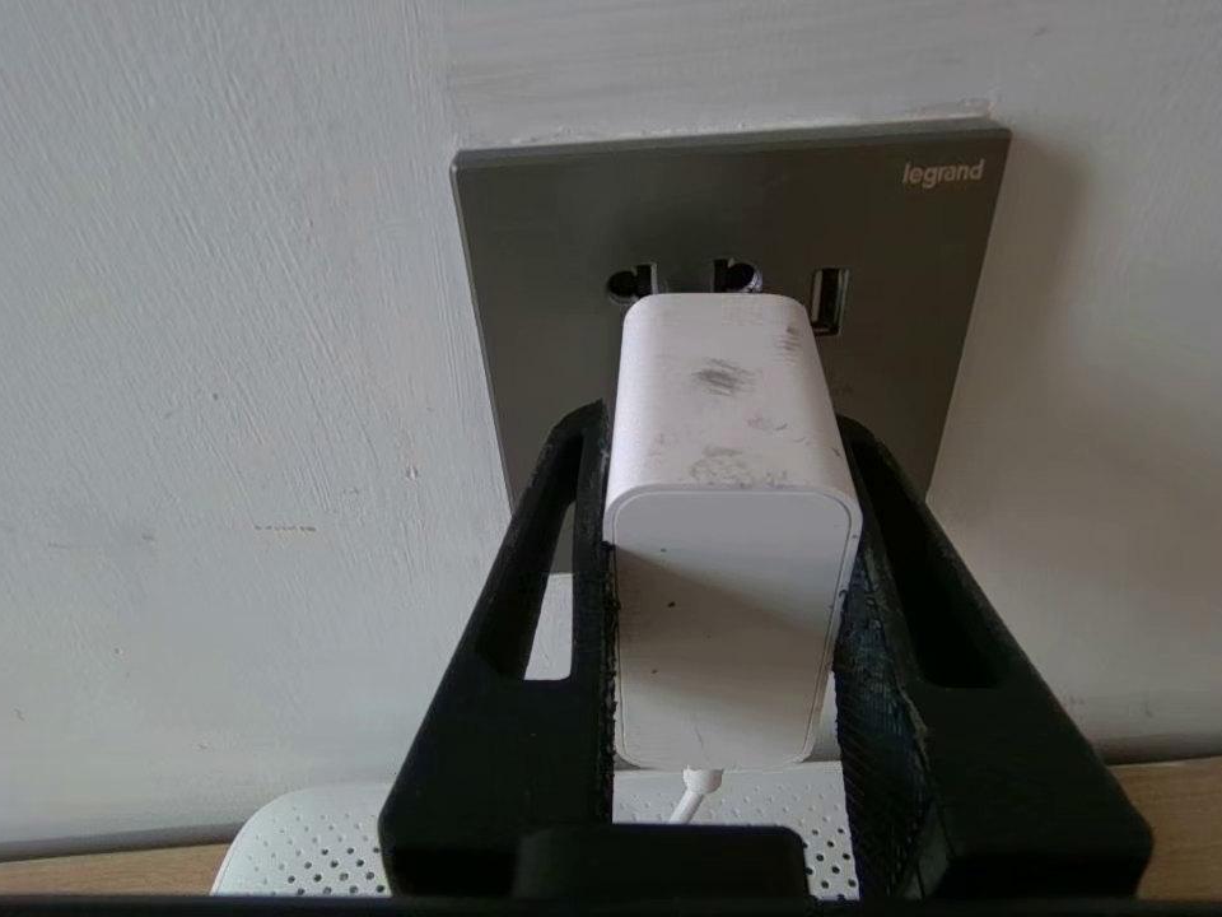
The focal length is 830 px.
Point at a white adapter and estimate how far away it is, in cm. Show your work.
Location: (730, 510)
Endpoints: (602, 533), (859, 533)
Span in the image = 859 - 602 = 257 px
Physical span: about 3.0 cm
Distance from the camera = focal length * physical span / span in the image = 830 * 3.0 / 257 = 9.7 cm
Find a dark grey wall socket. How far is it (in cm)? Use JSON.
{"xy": [537, 256], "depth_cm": 13.1}
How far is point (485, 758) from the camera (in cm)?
7.3
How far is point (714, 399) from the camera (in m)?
0.10
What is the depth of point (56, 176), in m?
0.13
